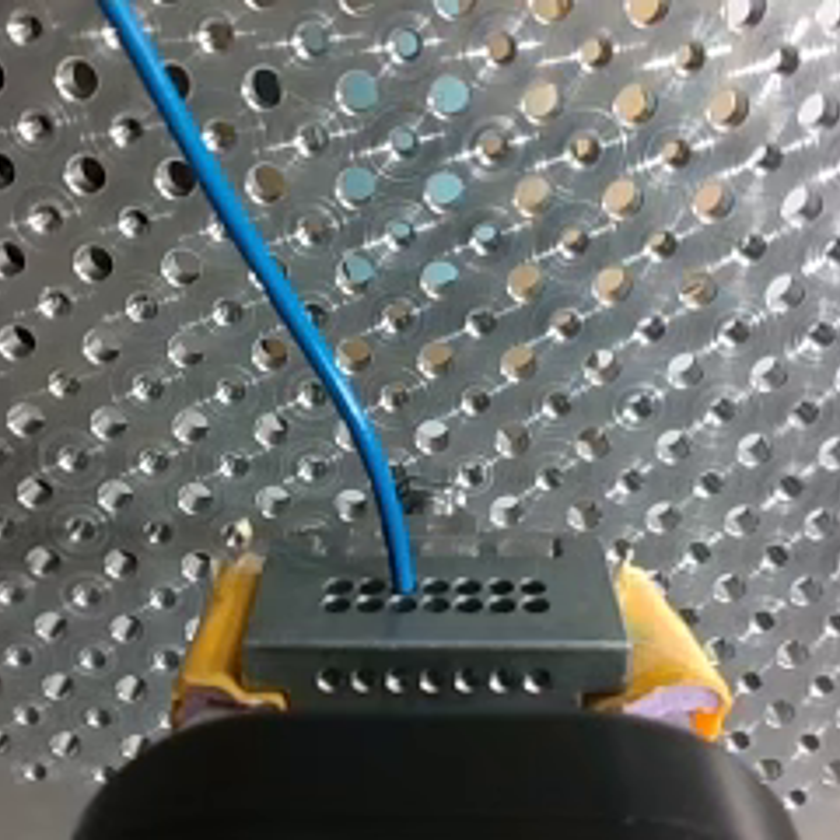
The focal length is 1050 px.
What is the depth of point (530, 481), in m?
0.270
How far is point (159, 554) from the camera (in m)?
0.279
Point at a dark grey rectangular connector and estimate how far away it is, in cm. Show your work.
Position in the image: (505, 638)
Edges: (249, 627), (620, 622)
Size in pixels = sqrt((620 - 249)^2 + (627 - 622)^2) = 371 px
Real size: about 3.9 cm
Depth = focal length * real size / size in pixels = 1050 * 3.9 / 371 = 11.0 cm
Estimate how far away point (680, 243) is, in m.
0.244
